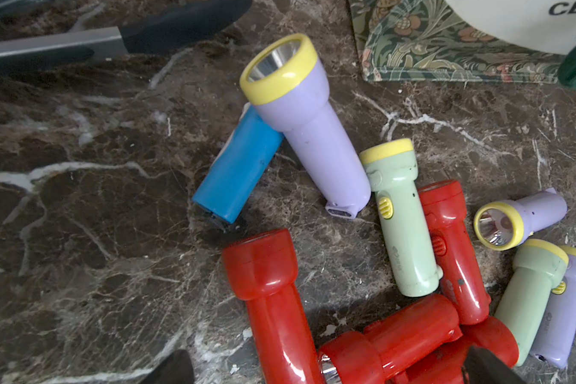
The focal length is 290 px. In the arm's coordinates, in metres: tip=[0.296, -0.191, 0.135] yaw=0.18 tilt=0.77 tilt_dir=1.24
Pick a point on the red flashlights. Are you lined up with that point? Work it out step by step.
Red flashlights: at (277, 314)
Spot straight below the gripper: (264, 316)
Gap right in the picture ≈ 0.008 m
Gap up in the picture ≈ 0.002 m
Picture right, in the arm's axes = (cos(yaw), sin(yaw)) = (cos(0.18), sin(0.18)) = (0.984, 0.179)
Picture up, in the arm's axes = (-sin(yaw), cos(yaw)) = (-0.179, 0.984)
Move = gap right × picture right + gap up × picture up = 0.008 × (0.984, 0.179) + 0.002 × (-0.179, 0.984) = (0.008, 0.003) m
Goal = tip + move = (0.296, -0.191) + (0.008, 0.003) = (0.304, -0.188) m
Length of the move = √(0.008² + 0.003²) = 0.009 m
Lined up (within 0.02 m)? 0.009 < 0.02, so yes
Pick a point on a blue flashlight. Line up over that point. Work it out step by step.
Blue flashlight: at (239, 169)
Spot straight below the gripper: (264, 316)
Gap right in the picture ≈ -0.019 m
Gap up in the picture ≈ 0.085 m
Picture right, in the arm's axes = (cos(yaw), sin(yaw)) = (cos(0.18), sin(0.18)) = (0.984, 0.179)
Picture up, in the arm's axes = (-sin(yaw), cos(yaw)) = (-0.179, 0.984)
Move = gap right × picture right + gap up × picture up = -0.019 × (0.984, 0.179) + 0.085 × (-0.179, 0.984) = (-0.034, 0.080) m
Goal = tip + move = (0.296, -0.191) + (-0.034, 0.080) = (0.262, -0.111) m
Length of the move = √((-0.034)² + 0.080²) = 0.087 m
Lined up to begin with (within 0.02 m)? 0.087 ≥ 0.02, so no
